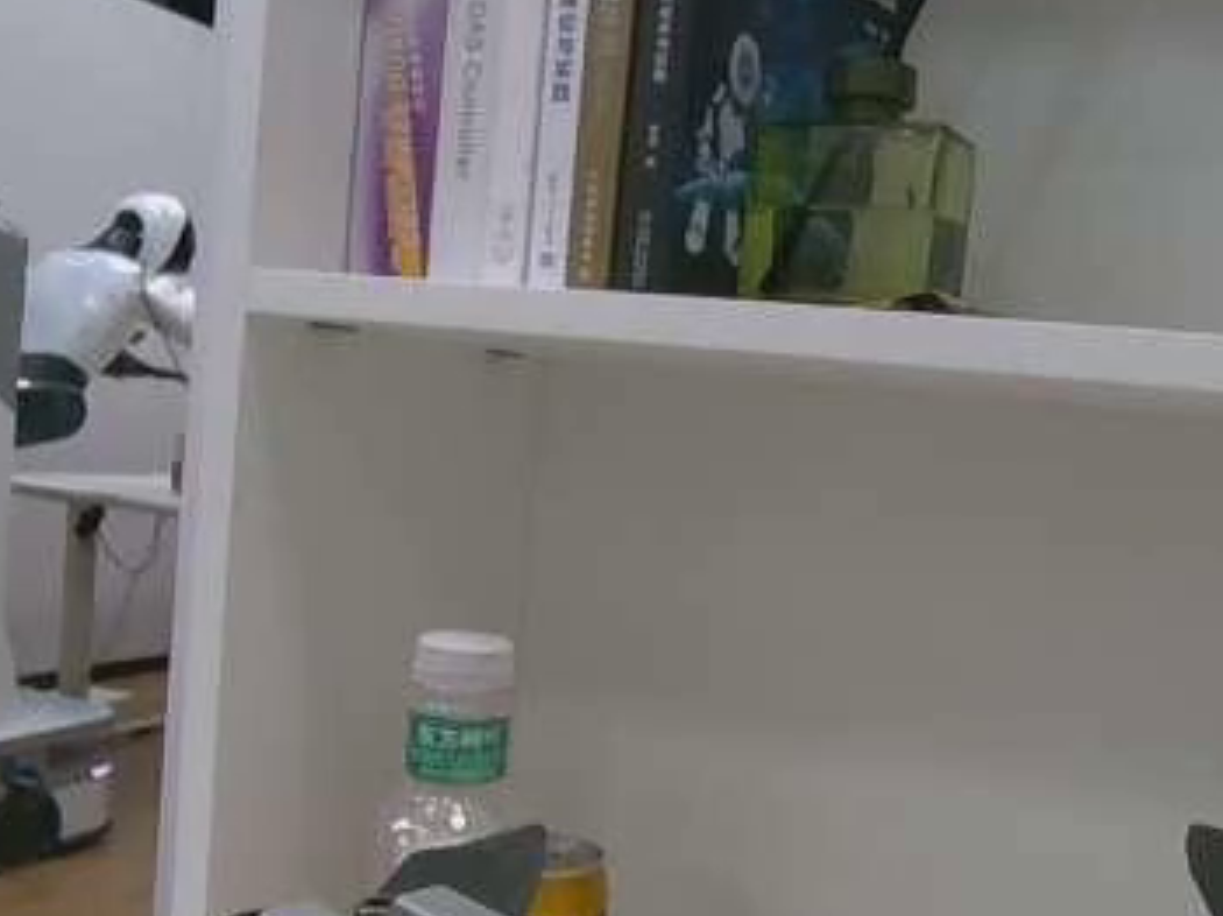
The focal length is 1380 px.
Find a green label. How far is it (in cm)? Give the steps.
Position in the image: (449, 746)
Endpoints: (406, 745), (504, 753)
Size in pixels = √((504 − 406)² + (753 − 745)²) = 98 px
True size ≈ 3.8 cm
Distance from the camera = focal length × true size ÷ size in pixels = 1380 × 3.8 ÷ 98 = 53.5 cm
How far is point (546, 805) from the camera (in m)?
0.773
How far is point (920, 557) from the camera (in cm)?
69.4
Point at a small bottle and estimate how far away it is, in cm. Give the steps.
Position in the image: (857, 187)
Endpoints: (757, 167), (969, 188)
Size in pixels = √((969 − 757)² + (188 − 167)²) = 213 px
True size ≈ 9.0 cm
Distance from the camera = focal length × true size ÷ size in pixels = 1380 × 9.0 ÷ 213 = 58.3 cm
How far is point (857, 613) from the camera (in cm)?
70.8
